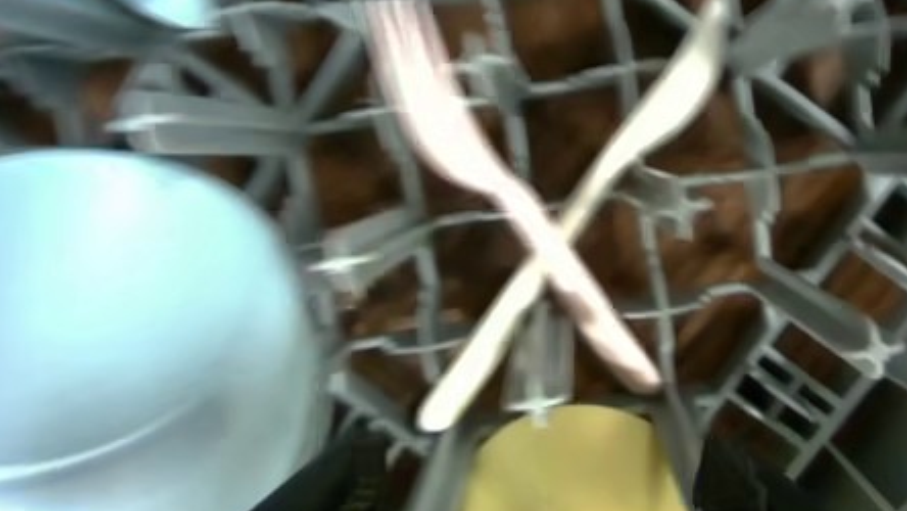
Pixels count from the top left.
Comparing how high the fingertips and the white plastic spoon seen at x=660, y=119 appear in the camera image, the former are lower.
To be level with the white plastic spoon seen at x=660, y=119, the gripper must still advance 0.13 metres.
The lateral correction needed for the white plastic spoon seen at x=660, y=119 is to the right.
